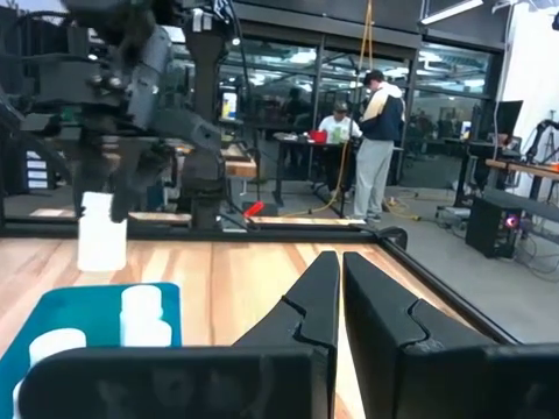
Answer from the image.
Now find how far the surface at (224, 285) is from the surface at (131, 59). About 0.329m
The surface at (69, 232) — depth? About 0.713m
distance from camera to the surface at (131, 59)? About 0.372m
